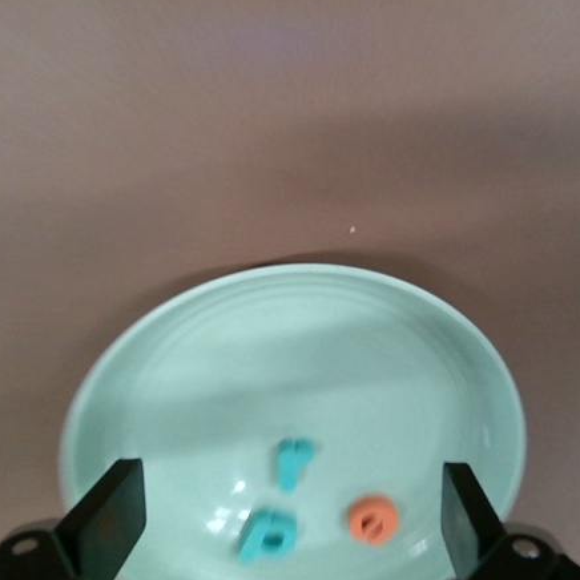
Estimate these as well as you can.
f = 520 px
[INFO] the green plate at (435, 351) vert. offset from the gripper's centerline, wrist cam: 2.4 centimetres up.
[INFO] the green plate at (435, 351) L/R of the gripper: Right.
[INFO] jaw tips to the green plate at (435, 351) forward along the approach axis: 6.5 centimetres.
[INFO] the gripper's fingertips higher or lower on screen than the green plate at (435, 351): Lower.
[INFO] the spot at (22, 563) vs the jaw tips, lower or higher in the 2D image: Lower.
